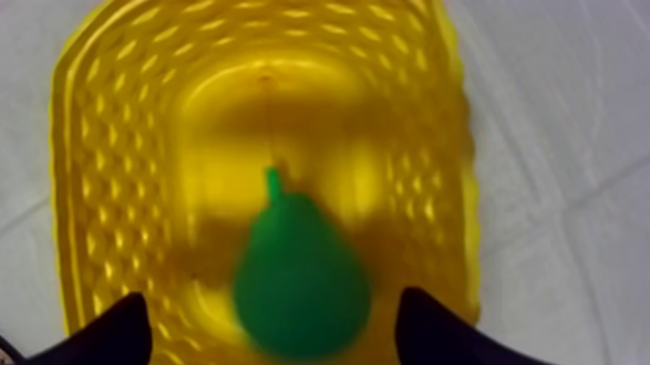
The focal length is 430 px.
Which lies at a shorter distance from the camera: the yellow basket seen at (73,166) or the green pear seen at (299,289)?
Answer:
yellow basket
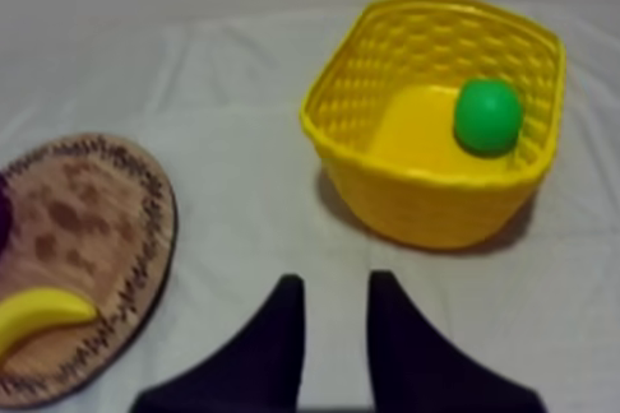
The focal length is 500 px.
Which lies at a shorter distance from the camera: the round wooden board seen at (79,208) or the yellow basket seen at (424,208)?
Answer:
yellow basket
